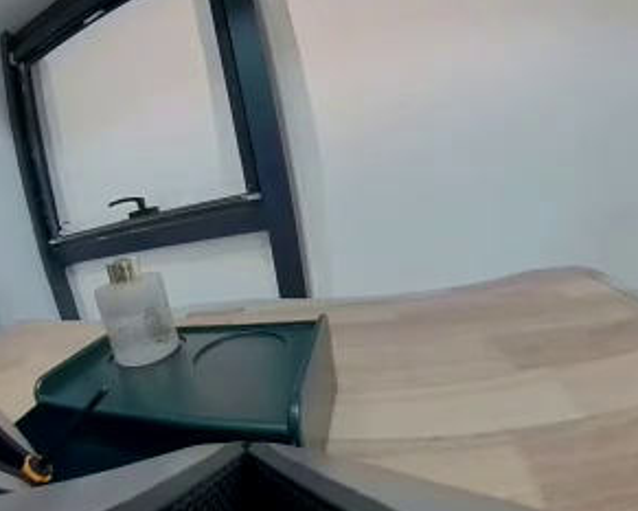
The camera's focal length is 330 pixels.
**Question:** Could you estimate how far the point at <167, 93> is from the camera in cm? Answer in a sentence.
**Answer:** I'd say 83.2 cm.

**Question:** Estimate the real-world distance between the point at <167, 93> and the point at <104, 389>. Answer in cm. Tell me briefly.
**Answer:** roughly 88.4 cm

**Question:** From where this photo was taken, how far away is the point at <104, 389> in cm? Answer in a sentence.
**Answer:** The depth is 21.1 cm.

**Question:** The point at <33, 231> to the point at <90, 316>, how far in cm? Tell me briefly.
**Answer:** Best guess: 37.4 cm.

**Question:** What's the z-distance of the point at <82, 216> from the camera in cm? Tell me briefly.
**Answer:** Somewhere near 94.8 cm.

